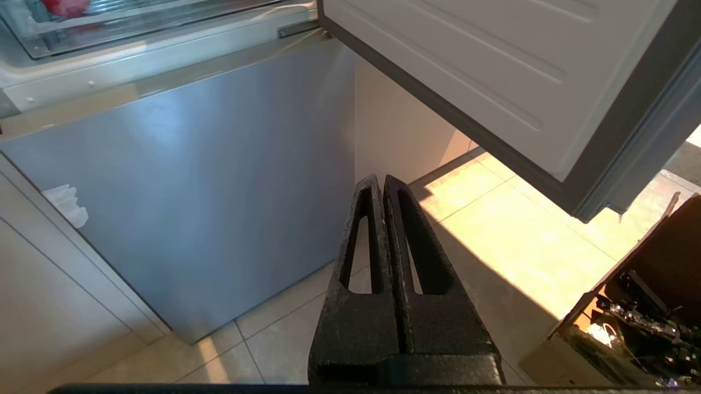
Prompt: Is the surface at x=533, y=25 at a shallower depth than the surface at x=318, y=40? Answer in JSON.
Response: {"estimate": true}

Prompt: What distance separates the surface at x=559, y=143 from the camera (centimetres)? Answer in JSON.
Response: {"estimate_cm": 37.5}

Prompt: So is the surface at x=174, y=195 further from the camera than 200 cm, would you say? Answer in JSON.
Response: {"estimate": false}

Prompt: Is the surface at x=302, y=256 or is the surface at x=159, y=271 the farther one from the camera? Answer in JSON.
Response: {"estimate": "surface at x=302, y=256"}

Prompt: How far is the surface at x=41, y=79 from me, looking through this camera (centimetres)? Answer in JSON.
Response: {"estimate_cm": 53.2}

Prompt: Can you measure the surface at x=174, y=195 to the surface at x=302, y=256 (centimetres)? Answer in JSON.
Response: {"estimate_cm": 47.9}

